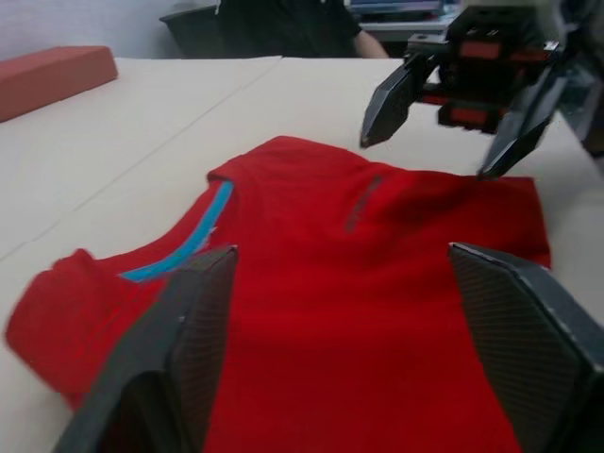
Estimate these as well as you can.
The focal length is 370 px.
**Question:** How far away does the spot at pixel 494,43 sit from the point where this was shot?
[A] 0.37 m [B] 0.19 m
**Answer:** B

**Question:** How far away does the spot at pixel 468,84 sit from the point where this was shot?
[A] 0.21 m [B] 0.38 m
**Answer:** A

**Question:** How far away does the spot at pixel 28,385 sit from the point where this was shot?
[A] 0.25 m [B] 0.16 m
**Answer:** B

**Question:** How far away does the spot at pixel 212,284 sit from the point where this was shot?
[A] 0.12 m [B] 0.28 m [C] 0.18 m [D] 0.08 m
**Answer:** D

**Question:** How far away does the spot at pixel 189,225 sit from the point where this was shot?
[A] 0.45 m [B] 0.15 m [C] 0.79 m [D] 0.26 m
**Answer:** D

